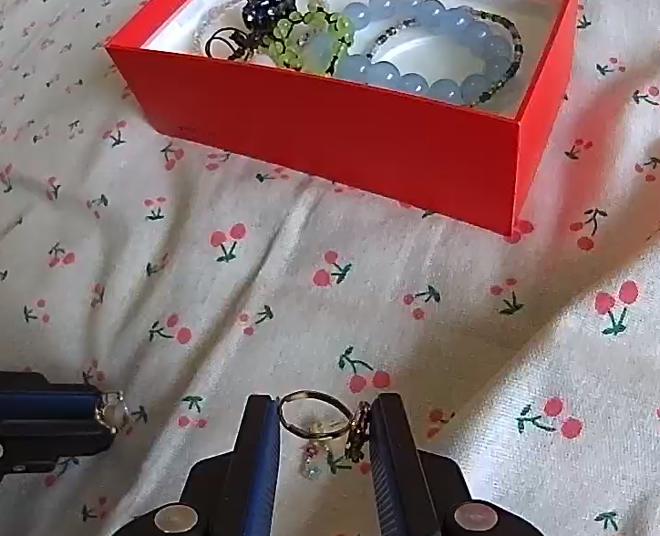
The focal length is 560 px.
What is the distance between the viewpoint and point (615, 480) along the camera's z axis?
139 mm

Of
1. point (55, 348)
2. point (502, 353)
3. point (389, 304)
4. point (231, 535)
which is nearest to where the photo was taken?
point (231, 535)

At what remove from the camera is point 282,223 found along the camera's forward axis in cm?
21.5

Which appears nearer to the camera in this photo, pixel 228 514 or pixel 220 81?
pixel 228 514

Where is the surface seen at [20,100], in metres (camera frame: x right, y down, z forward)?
(-0.206, -0.111, 0.322)

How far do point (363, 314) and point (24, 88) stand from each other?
29.2 centimetres

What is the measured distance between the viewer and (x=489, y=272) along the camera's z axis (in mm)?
185

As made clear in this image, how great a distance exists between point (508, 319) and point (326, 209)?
0.080 meters

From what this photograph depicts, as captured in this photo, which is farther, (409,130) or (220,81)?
(220,81)

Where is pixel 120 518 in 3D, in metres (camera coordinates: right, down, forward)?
(-0.071, 0.085, 0.168)

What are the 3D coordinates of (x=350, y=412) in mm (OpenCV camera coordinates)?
(7, 47, 177)

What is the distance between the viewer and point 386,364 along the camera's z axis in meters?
0.182

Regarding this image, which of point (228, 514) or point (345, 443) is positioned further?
point (345, 443)

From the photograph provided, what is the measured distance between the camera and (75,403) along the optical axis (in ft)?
0.623

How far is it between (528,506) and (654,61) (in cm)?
19.4

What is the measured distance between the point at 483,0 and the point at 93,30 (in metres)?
0.262

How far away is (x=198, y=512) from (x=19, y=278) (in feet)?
0.665

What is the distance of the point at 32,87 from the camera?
1.062ft

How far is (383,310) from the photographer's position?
0.628ft

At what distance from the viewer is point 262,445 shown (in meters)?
0.097

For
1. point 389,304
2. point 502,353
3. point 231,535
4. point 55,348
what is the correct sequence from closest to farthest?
point 231,535, point 502,353, point 389,304, point 55,348

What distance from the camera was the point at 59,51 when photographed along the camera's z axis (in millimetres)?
336

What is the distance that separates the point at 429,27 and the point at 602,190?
90 mm
